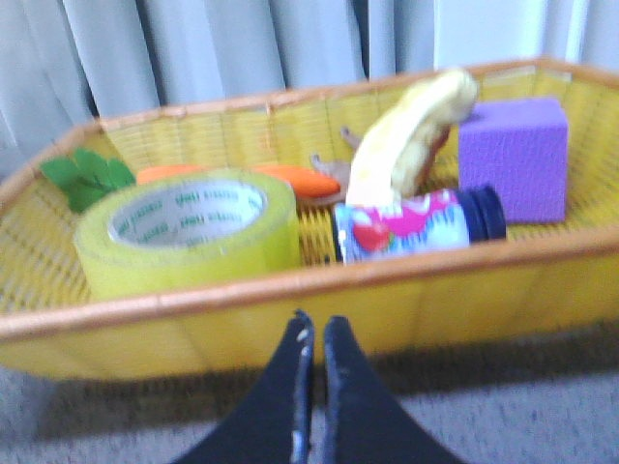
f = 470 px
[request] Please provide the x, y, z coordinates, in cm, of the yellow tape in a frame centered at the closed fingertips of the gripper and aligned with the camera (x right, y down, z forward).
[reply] (-6.3, -2.9, 18.2)
